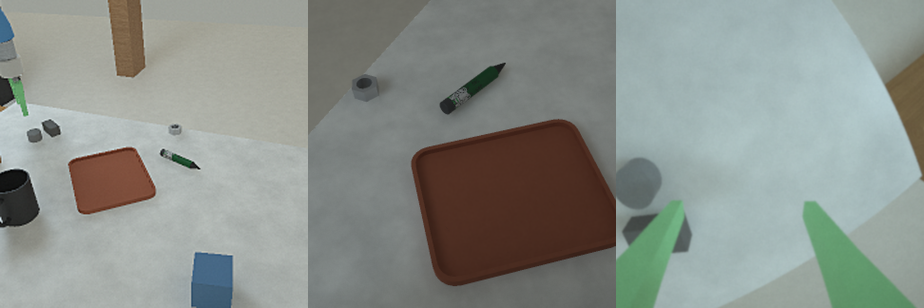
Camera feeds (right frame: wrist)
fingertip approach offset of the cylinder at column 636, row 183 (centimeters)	3
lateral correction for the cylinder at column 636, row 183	left
